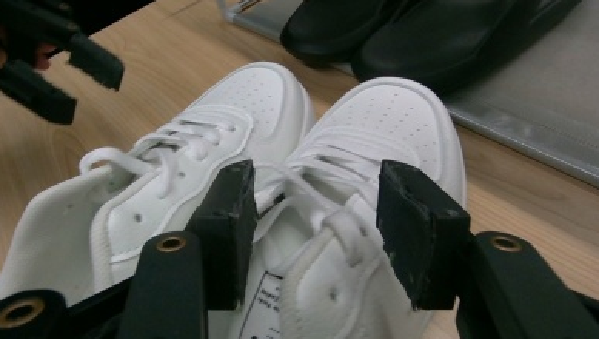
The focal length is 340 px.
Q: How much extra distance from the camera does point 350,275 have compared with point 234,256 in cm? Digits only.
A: 5.2
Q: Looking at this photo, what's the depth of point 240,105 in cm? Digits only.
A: 21.3
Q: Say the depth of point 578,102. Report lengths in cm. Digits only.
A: 24.4
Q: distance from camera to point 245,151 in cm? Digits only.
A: 19.5
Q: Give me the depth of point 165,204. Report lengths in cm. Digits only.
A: 15.5
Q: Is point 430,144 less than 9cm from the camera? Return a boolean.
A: false
